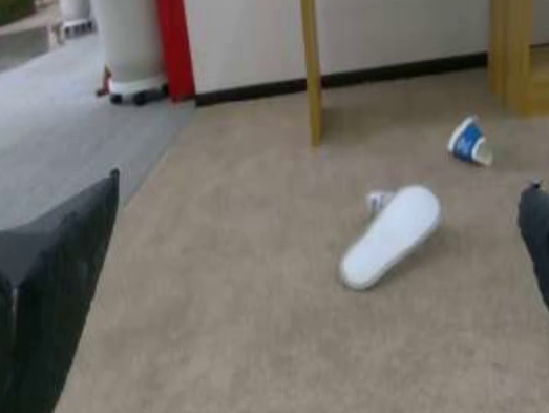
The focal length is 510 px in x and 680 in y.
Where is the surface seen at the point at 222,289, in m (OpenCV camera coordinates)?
(-0.104, 0.126, 1.044)

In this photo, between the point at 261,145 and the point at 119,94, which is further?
the point at 119,94

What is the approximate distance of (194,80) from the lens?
7.361 feet

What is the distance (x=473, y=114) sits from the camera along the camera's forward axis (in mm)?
1636

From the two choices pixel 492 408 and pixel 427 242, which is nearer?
pixel 492 408

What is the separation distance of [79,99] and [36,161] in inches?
34.99

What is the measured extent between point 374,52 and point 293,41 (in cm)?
33.8

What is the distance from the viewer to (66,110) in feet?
8.669

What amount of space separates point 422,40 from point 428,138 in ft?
2.239

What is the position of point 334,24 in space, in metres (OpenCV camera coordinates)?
(0.252, -0.565, 2.124)

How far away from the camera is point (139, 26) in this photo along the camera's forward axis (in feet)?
7.824

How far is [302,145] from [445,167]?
0.484 meters

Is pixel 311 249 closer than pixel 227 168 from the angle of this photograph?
Yes

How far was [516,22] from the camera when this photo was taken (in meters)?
1.587

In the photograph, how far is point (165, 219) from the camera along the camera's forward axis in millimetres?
1370

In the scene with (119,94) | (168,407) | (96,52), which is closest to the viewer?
(168,407)

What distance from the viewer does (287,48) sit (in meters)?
2.166

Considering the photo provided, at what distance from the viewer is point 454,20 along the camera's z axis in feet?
6.759

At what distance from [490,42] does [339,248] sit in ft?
3.700

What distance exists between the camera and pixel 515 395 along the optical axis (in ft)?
2.295

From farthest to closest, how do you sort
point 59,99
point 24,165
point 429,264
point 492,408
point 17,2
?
point 17,2 > point 59,99 > point 24,165 > point 429,264 > point 492,408

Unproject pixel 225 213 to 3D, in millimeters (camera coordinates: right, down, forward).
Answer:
(-125, 15, 1334)

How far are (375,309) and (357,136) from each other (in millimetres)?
808
